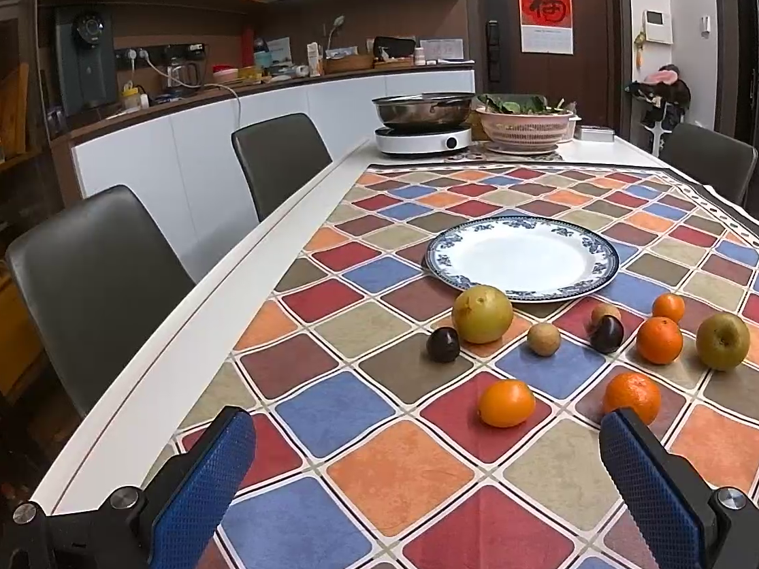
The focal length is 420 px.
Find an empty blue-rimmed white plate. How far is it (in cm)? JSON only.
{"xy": [523, 258], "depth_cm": 46.2}
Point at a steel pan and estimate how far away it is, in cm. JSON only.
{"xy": [424, 116], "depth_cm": 92.1}
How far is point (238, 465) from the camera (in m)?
0.094
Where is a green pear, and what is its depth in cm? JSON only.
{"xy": [722, 342], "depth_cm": 26.6}
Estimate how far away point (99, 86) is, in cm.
92.7
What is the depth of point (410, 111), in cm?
92.7
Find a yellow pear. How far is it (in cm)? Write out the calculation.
Position in the image: (482, 313)
Opposite edges: (452, 322), (513, 307)
Apparent size = sqrt((513 - 452)**2 + (322 - 307)**2) = 63 px
Actual size ~ 4.9 cm
Distance = focal length * actual size / apparent size = 420 * 4.9 / 63 = 32.7 cm
